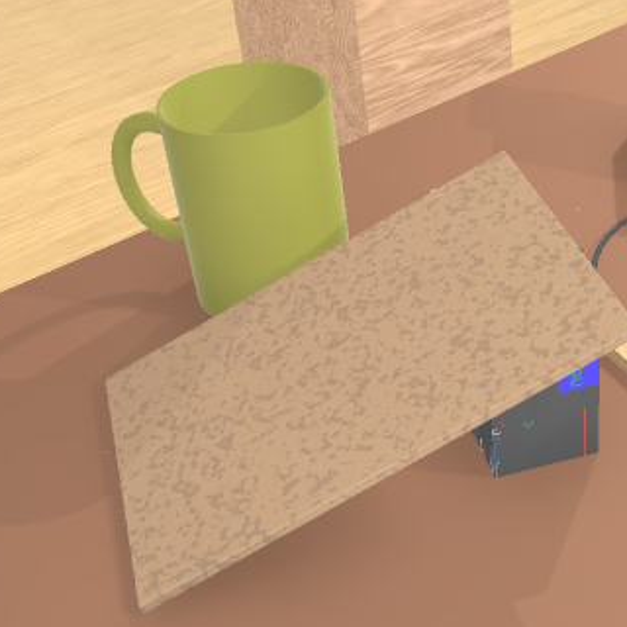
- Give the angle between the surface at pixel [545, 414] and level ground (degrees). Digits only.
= 90
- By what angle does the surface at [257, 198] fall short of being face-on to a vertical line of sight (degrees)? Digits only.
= 90
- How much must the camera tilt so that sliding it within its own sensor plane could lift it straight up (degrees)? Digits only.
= 33
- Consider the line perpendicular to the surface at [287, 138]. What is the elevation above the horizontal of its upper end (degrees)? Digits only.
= 0
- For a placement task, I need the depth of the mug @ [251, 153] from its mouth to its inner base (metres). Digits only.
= 0.101
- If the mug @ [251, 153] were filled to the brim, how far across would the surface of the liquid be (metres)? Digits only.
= 0.078
